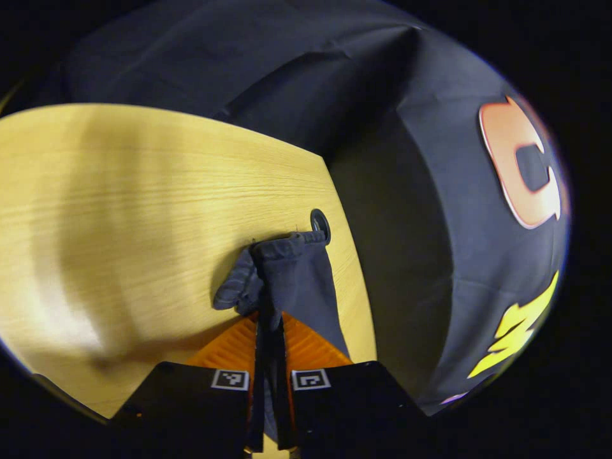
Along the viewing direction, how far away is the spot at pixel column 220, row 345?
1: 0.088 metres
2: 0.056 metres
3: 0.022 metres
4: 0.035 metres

1: 0.088 metres

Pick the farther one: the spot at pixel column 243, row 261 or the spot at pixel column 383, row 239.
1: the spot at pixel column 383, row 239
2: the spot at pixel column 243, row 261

1: the spot at pixel column 383, row 239

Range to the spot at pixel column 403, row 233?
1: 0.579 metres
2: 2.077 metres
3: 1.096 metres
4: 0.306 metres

4: 0.306 metres

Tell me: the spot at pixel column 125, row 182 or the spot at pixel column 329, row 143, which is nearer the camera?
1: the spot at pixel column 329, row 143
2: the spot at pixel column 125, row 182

2: the spot at pixel column 125, row 182

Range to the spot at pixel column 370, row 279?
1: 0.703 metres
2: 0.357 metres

2: 0.357 metres

